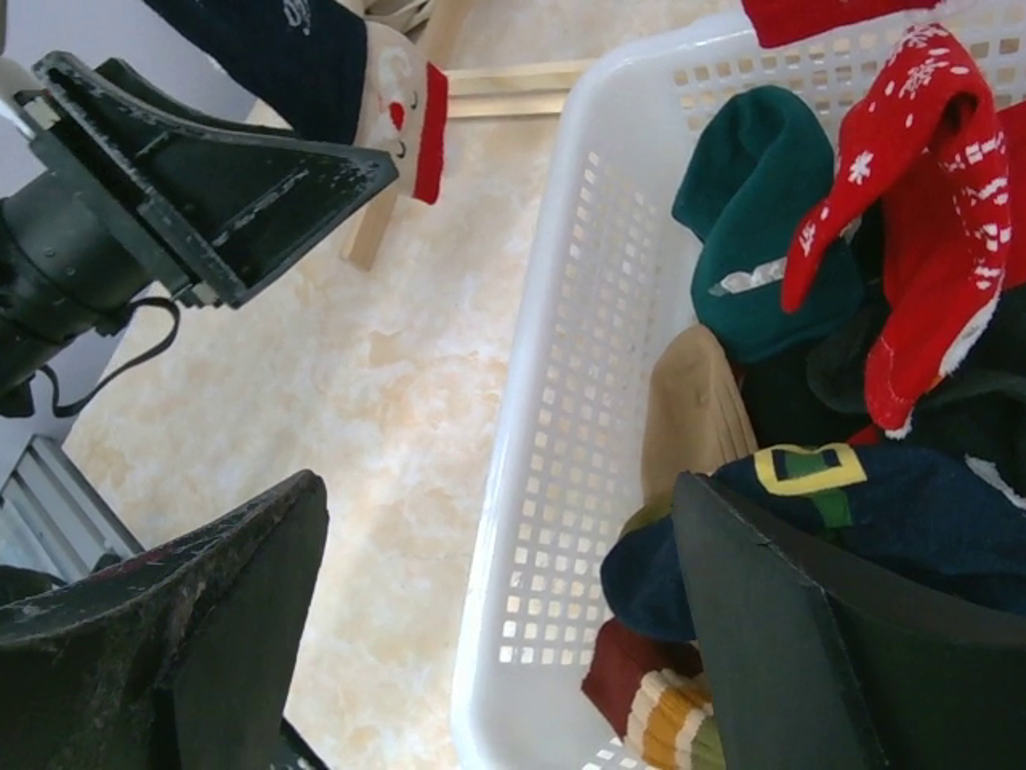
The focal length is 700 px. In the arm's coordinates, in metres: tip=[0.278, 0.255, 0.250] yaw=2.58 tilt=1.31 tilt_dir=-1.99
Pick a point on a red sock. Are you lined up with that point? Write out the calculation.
Red sock: pixel (924, 116)
Spot straight below the gripper: (736, 597)
Gap right in the image ~ 0.106 m
Gap up in the image ~ 0.117 m
Image right, in the arm's axes = (cos(yaw), sin(yaw)) = (cos(2.58), sin(2.58)) = (-0.846, 0.533)
Image up, in the arm's axes = (-sin(yaw), cos(yaw)) = (-0.533, -0.846)
Move = gap right * image right + gap up * image up = 0.106 * (-0.846, 0.533) + 0.117 * (-0.533, -0.846) = (-0.152, -0.042) m
Target = tip + move = (0.278, 0.255) + (-0.152, -0.042) = (0.126, 0.213) m
Length of the move = sqrt((-0.152)**2 + (-0.042)**2) = 0.158 m
Lined up (within 0.02 m)? 0.158 >= 0.02, so no
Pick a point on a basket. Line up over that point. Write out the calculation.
Basket: pixel (613, 252)
Spot straight below the gripper: (736, 597)
Gap right in the image ~ -0.027 m
Gap up in the image ~ 0.166 m
Image right, in the arm's axes = (cos(yaw), sin(yaw)) = (cos(2.58), sin(2.58)) = (-0.846, 0.533)
Image up, in the arm's axes = (-sin(yaw), cos(yaw)) = (-0.533, -0.846)
Move = gap right * image right + gap up * image up = -0.027 * (-0.846, 0.533) + 0.166 * (-0.533, -0.846) = (-0.066, -0.155) m
Target = tip + move = (0.278, 0.255) + (-0.066, -0.155) = (0.212, 0.100) m
Length of the move = sqrt((-0.066)**2 + (-0.155)**2) = 0.168 m
Lined up before moving (within 0.02 m)? 0.168 >= 0.02, so no
